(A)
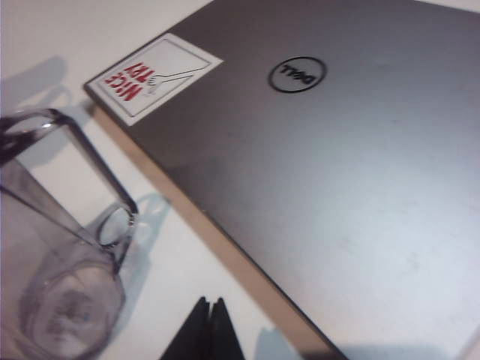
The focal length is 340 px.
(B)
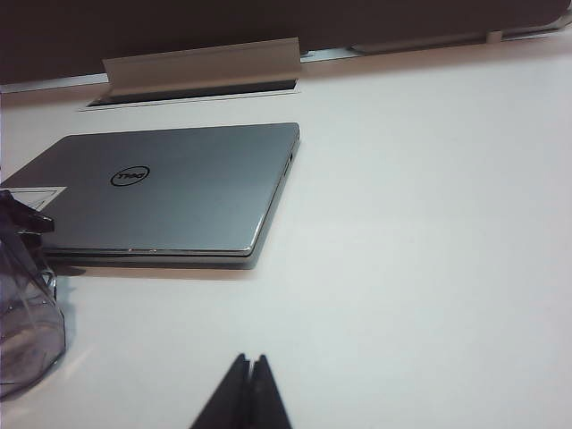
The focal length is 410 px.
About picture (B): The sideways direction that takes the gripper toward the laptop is left.
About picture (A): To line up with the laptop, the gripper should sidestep right.
